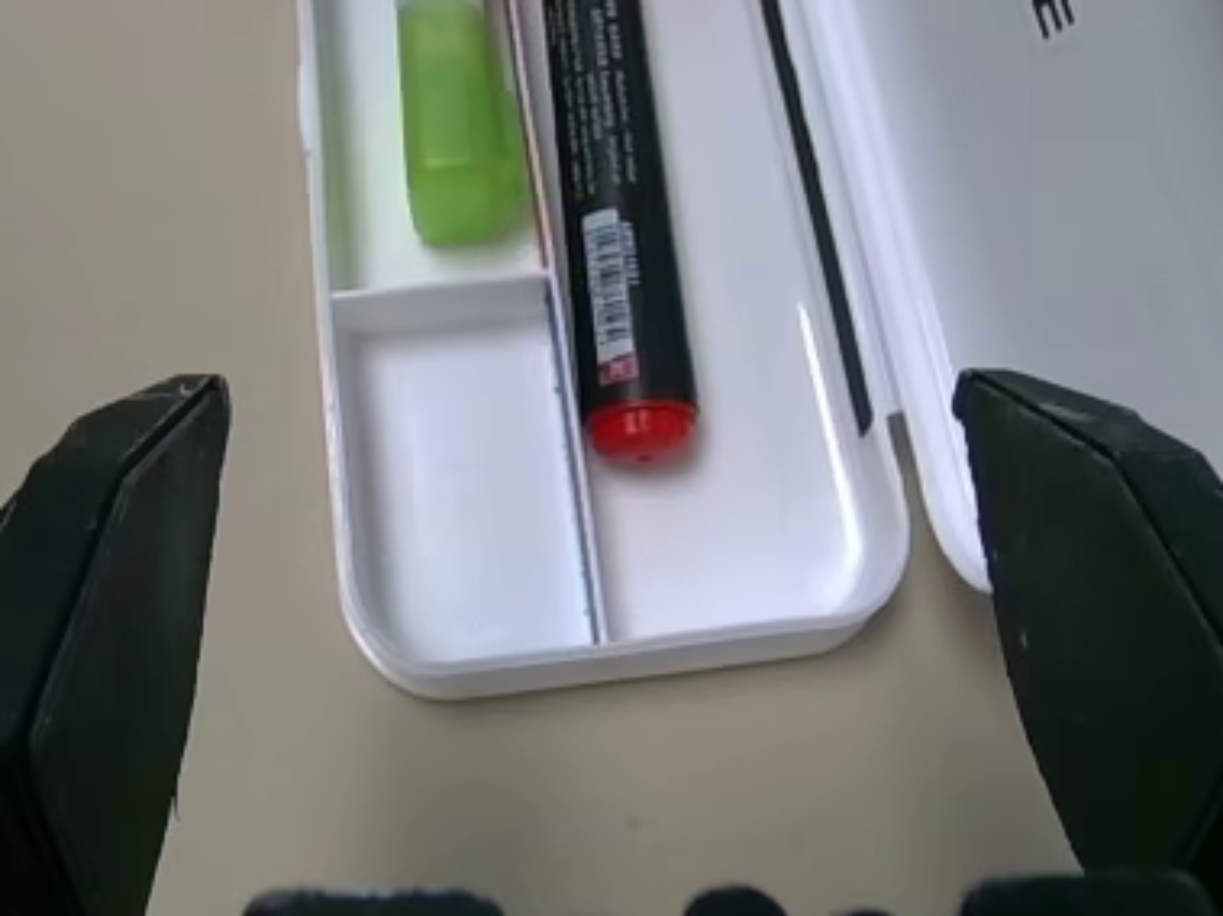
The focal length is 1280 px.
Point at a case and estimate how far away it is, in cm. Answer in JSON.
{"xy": [1037, 82], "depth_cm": 17.4}
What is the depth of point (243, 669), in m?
0.20
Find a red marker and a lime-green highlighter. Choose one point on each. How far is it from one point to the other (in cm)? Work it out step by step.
Red marker: at (634, 366), depth ≈ 19.7 cm
Lime-green highlighter: at (463, 140), depth ≈ 20.9 cm
Difference across the image ≈ 4.5 cm
Depth difference = 20.9 - 19.7 = 1.2 cm
Straight-line distance = √(difference across the image² + depth difference²) = √(4.5² + 1.2²) = 4.7 cm
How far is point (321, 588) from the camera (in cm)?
20.0
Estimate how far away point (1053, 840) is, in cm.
18.6
